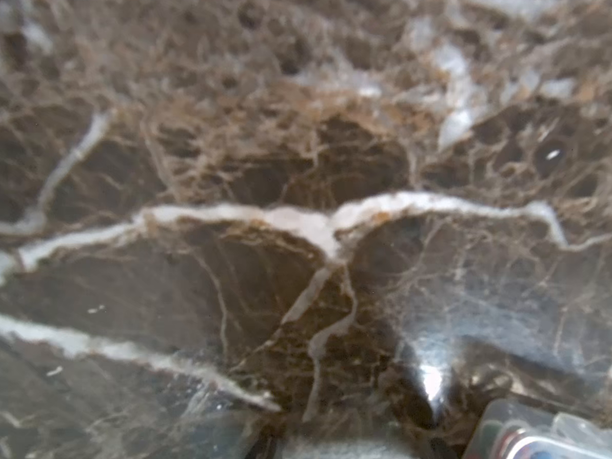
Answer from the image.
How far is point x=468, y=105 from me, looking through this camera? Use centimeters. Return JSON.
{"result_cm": 7.6}
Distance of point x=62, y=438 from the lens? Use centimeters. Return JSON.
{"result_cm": 9.7}
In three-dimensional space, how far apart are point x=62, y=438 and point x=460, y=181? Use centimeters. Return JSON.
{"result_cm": 12.0}
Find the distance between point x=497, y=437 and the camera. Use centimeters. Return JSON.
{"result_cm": 7.9}
